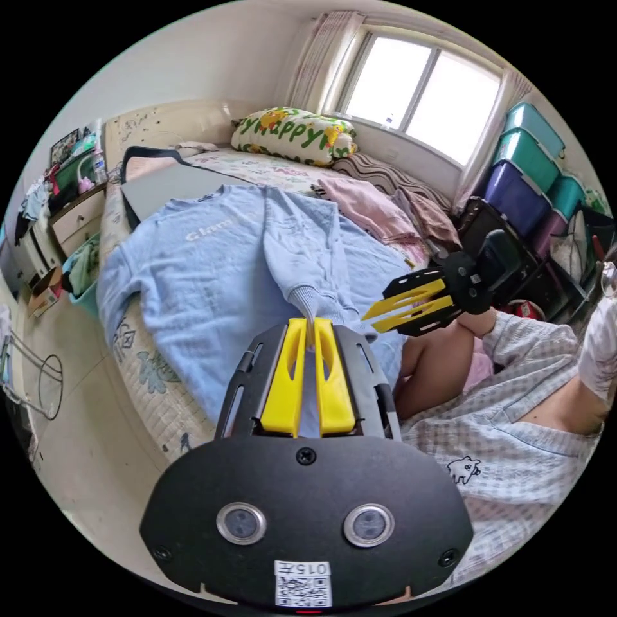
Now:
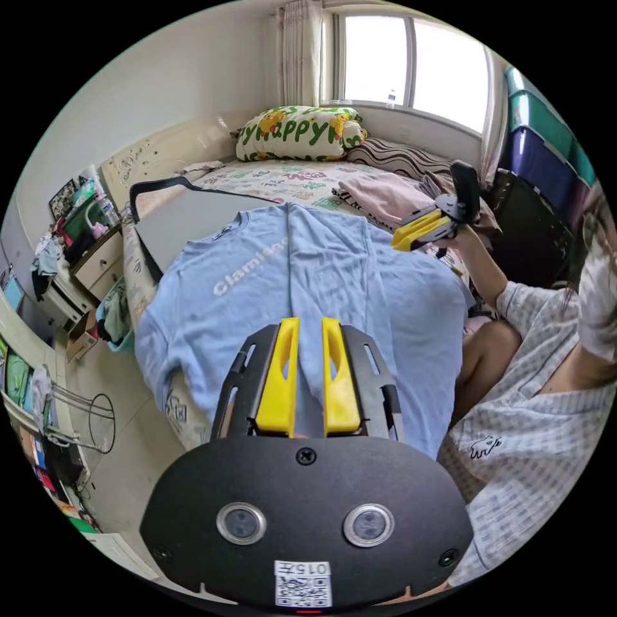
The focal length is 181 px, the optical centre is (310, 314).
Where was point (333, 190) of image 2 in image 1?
[312, 186]
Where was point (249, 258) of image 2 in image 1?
[224, 218]
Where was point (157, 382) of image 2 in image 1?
[112, 308]
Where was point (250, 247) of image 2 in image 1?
[226, 211]
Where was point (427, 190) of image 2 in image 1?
[396, 202]
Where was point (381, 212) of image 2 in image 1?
[349, 210]
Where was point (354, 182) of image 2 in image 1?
[332, 182]
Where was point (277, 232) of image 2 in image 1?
[253, 205]
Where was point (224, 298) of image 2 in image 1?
[194, 243]
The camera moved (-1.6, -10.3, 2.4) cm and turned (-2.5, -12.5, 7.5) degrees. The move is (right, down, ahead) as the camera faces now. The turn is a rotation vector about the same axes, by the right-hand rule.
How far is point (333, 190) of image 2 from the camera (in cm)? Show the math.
Match in image 1: (312, 186)
Lens distortion: too large to triangulate
Depth by eye: about 60.4 cm
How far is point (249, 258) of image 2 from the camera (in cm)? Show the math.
Match in image 1: (224, 218)
Lens distortion: too large to triangulate
Depth by eye: about 39.8 cm
